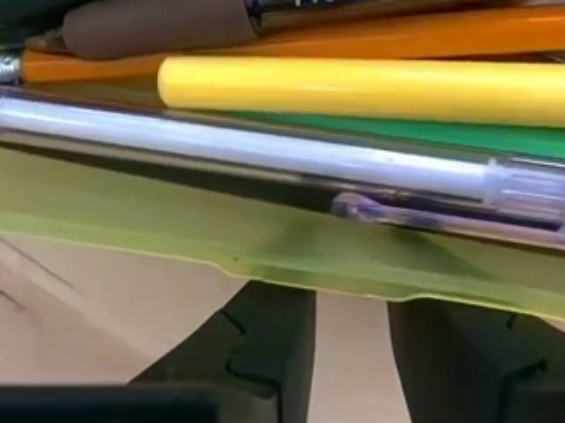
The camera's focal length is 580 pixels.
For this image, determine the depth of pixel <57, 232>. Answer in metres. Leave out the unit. 0.136
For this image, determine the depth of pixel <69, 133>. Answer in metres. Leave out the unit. 0.096
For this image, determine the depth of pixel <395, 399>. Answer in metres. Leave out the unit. 0.126
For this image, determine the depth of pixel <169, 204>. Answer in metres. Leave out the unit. 0.122
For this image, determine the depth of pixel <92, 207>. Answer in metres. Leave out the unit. 0.130
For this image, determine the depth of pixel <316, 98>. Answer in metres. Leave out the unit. 0.084
